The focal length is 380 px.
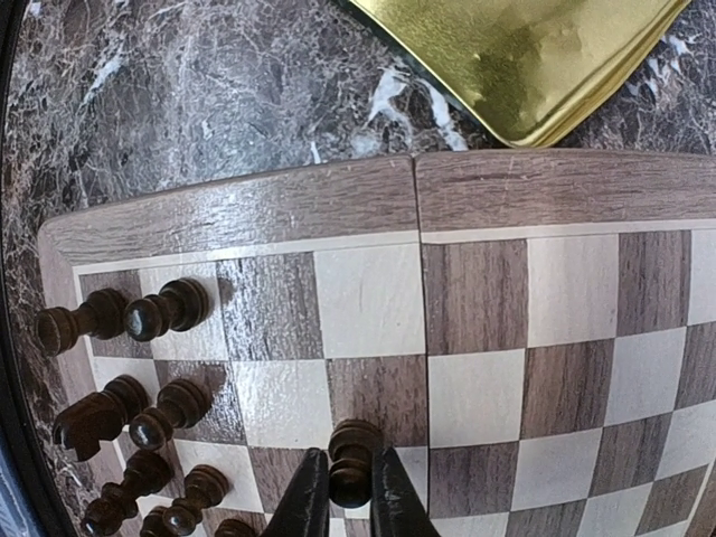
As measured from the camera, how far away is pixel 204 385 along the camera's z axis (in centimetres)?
11.4

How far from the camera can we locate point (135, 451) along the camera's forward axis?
123mm

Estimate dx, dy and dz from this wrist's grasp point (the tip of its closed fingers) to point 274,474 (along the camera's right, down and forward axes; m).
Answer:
(-0.025, 0.017, 0.021)

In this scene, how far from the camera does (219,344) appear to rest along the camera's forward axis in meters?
0.111

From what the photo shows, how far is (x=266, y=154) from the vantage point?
12.7 cm

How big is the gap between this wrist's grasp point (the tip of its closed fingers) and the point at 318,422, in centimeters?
2.0

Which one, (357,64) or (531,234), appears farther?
(357,64)

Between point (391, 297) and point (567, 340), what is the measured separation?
53mm

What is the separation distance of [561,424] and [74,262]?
0.569ft

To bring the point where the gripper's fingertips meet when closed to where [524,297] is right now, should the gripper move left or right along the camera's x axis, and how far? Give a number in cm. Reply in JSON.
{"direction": "right", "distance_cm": 4.8}

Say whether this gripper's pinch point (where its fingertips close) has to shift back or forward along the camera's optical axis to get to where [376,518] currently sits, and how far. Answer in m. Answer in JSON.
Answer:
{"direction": "back", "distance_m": 0.031}

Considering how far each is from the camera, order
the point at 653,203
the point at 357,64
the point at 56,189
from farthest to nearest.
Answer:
the point at 56,189 > the point at 357,64 > the point at 653,203

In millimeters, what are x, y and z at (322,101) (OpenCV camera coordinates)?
(-9, -58, 123)

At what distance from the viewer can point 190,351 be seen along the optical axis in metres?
0.113

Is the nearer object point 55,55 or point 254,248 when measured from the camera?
point 254,248

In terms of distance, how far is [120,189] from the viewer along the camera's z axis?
136mm

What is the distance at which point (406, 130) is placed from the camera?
0.121 metres

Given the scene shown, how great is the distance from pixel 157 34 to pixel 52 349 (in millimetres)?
128

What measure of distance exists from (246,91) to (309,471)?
0.402 feet

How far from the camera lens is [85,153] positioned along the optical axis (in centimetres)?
13.6

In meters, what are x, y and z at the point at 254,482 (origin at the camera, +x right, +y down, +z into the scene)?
(-0.032, 0.074, 0.116)

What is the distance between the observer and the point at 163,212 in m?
0.108

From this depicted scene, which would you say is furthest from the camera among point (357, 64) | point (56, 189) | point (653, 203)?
point (56, 189)

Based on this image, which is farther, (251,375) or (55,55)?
(55,55)

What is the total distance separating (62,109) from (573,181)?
208mm

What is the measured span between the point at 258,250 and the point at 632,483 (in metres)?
0.153

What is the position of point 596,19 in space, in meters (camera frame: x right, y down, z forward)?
(0.095, -0.095, 0.103)
